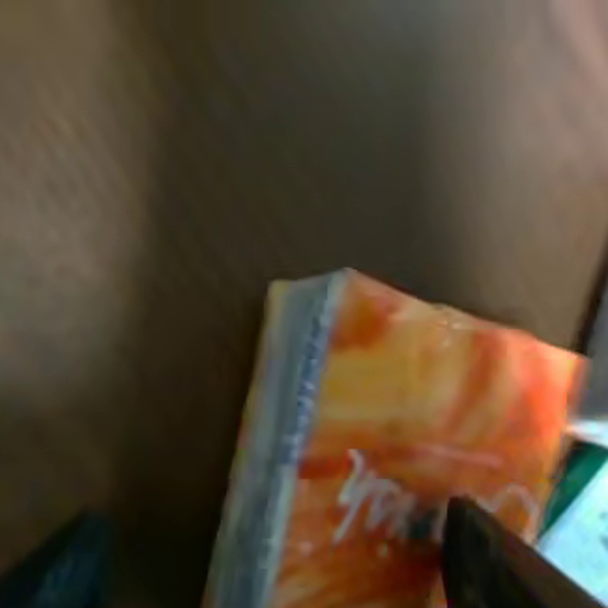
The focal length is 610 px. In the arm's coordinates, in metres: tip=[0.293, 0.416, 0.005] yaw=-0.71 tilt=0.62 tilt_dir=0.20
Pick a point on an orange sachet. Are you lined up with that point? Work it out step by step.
Orange sachet: at (390, 466)
Going straight down, the gripper lands at: (260, 556)
Offset right in the image ≈ 0.013 m
Offset up in the image ≈ 0.015 m
Image right, in the arm's axes = (cos(yaw), sin(yaw)) = (cos(-0.71), sin(-0.71)) = (0.758, -0.652)
Image up, in the arm's axes = (-sin(yaw), cos(yaw)) = (0.652, 0.758)
Move = offset right × image right + offset up × image up = 0.013 × (0.758, -0.652) + 0.015 × (0.652, 0.758) = (0.020, 0.003) m
New position = tip + move = (0.293, 0.416) + (0.020, 0.003) = (0.313, 0.419) m
Length of the move = √(0.020² + 0.003²) = 0.02022 m
Lined up (within 0.02 m)? 0.02022 ≥ 0.02, so no
